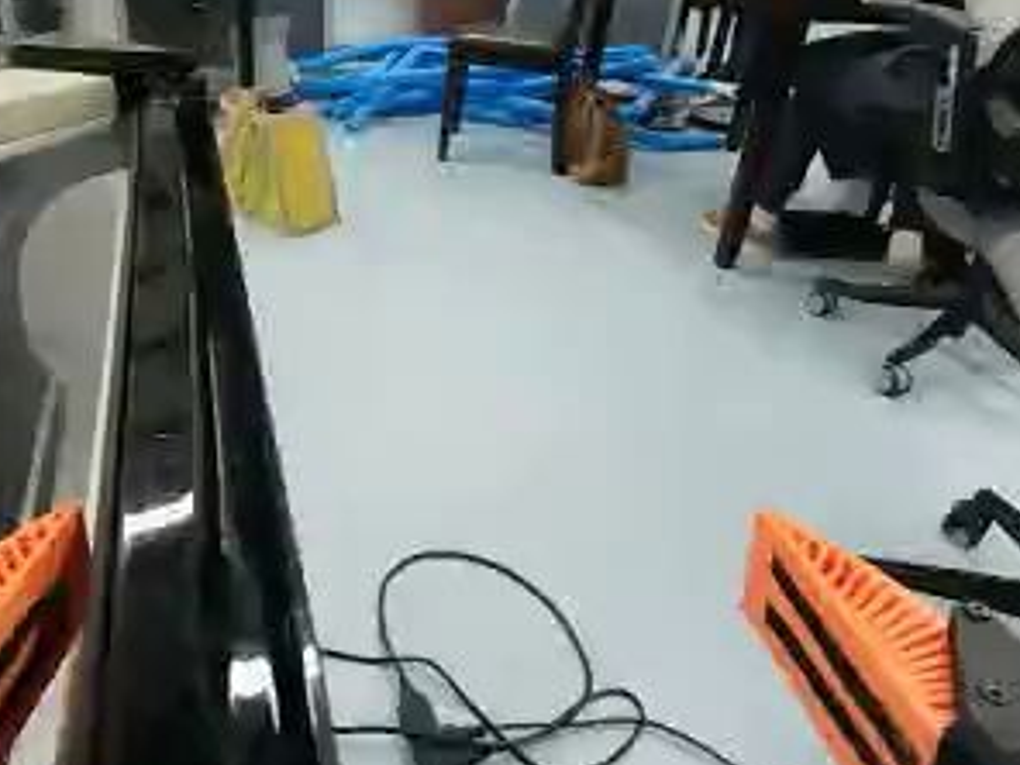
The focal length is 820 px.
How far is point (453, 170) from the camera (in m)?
3.005
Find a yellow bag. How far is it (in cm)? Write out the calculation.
Position in the image: (273, 146)
Endpoints: (267, 105), (287, 228)
Span in pixels = sqrt((287 - 267)**2 + (228 - 105)**2) = 125 px
True span ~ 34.3 cm
Distance = focal length * true span / span in pixels = 820 * 34.3 / 125 = 225.0 cm
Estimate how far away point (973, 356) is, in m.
2.032
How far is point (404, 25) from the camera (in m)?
3.763
